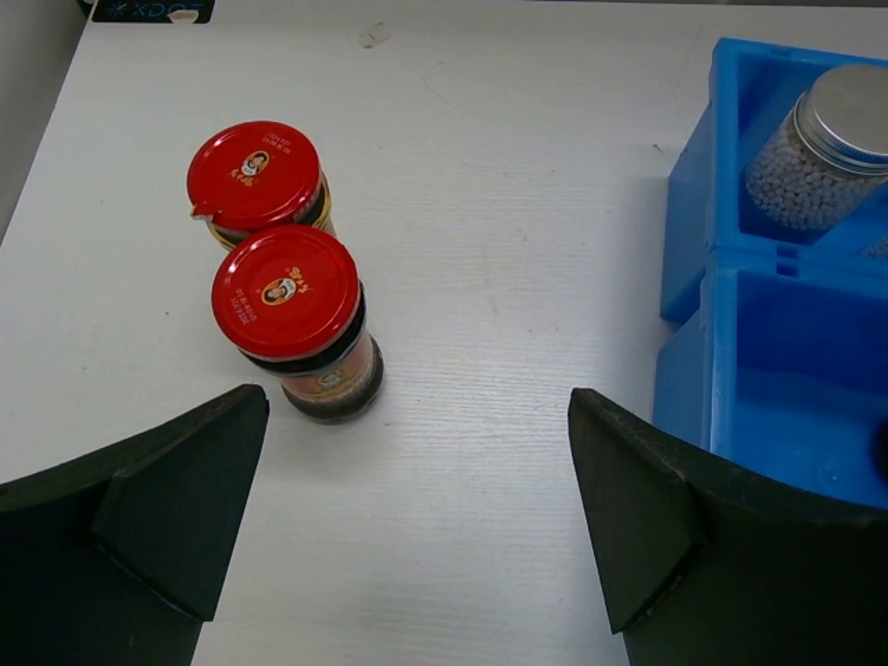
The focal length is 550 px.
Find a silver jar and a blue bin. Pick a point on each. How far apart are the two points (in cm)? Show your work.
Silver jar: at (822, 165), depth ≈ 26.0 cm
Blue bin: at (756, 79), depth ≈ 33.6 cm
Offset in the image plane ≈ 7.9 cm
Depth offset = 33.6 − 26.0 = 7.6 cm
Distance = √(offset in the image plane² + depth offset²) = √(7.9² + 7.6²) = 11.0 cm
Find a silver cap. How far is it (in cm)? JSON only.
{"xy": [842, 111], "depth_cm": 25.2}
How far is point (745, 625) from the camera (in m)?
0.065
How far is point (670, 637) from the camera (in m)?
0.083
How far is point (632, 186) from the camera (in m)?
0.422
